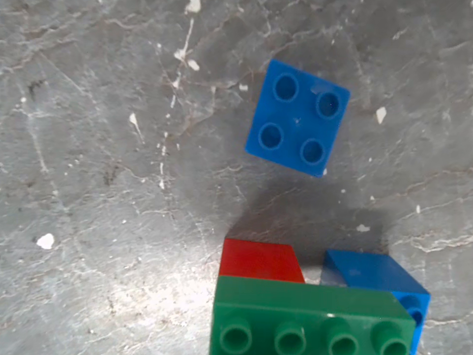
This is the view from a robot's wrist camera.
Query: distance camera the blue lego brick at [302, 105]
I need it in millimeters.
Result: Measured from the camera, the blue lego brick at [302, 105] is 121 millimeters away.
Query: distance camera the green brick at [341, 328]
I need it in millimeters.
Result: Measured from the camera, the green brick at [341, 328] is 99 millimeters away.
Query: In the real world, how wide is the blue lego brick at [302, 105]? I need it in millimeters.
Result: In reality, the blue lego brick at [302, 105] is 31 millimeters wide.
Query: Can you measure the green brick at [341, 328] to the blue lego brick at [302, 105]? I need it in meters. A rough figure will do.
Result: The Euclidean distance from the green brick at [341, 328] to the blue lego brick at [302, 105] measures 0.07 meters.
